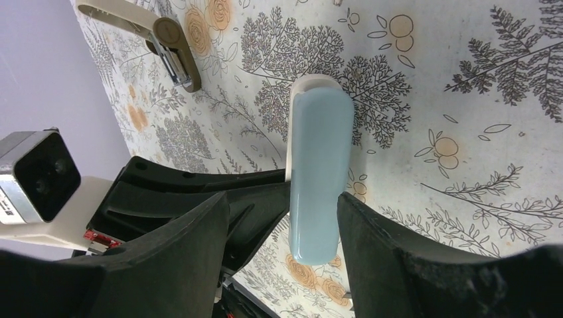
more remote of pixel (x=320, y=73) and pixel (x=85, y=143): Pixel (x=85, y=143)
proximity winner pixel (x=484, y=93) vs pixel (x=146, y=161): Pixel (x=484, y=93)
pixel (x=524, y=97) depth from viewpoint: 0.11 m
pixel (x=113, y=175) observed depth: 0.61 m
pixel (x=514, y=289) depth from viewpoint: 0.04 m
